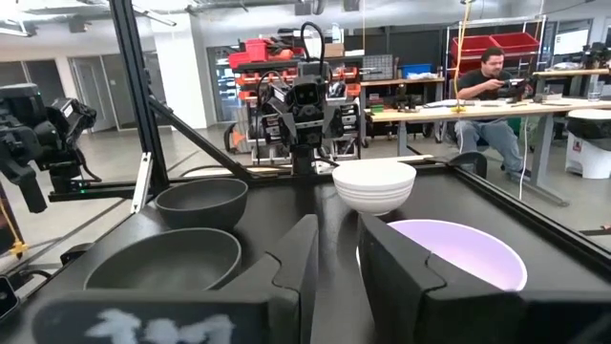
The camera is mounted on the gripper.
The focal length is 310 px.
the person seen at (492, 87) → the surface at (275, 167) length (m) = 2.54
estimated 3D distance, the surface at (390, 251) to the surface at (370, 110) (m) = 2.60
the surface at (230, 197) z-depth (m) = 0.56
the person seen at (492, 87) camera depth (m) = 2.63
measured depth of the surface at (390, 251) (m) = 0.07
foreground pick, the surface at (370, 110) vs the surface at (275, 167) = surface at (275, 167)
